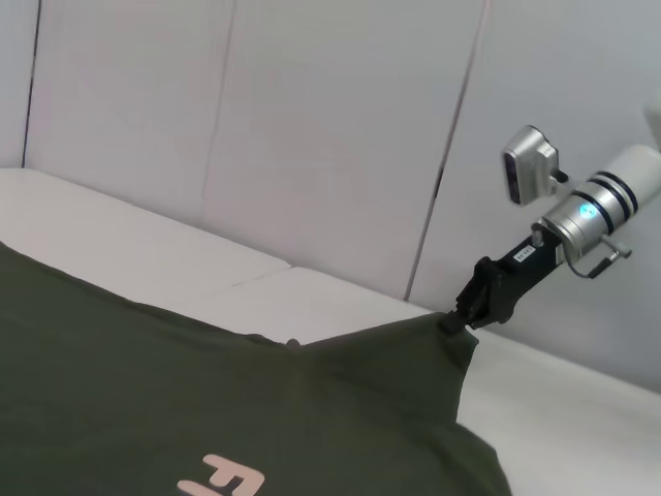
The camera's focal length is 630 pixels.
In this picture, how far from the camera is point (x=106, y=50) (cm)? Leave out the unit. 103
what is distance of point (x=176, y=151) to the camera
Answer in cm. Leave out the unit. 102
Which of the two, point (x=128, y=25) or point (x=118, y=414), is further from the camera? point (x=128, y=25)
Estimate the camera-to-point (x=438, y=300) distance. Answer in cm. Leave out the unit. 89
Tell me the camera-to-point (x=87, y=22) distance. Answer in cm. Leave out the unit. 104
